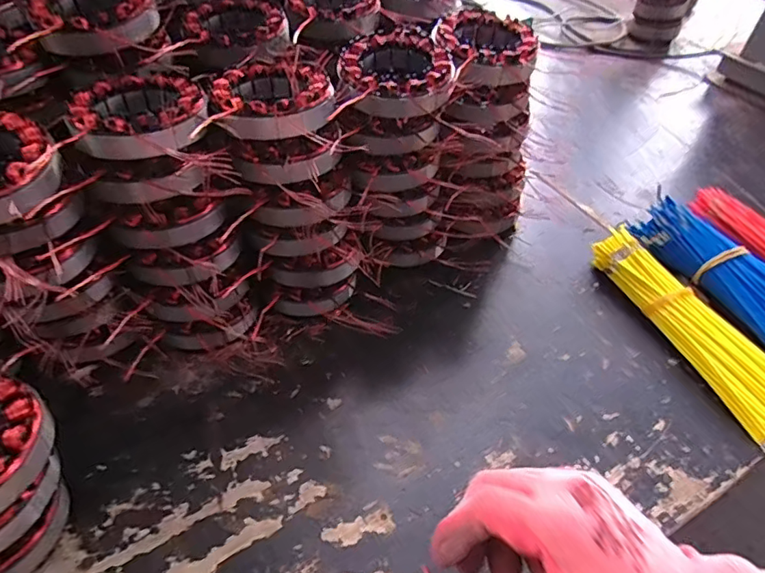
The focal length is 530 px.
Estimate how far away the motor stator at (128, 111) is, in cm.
35.3
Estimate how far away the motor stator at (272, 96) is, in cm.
37.9
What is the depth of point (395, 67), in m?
0.394
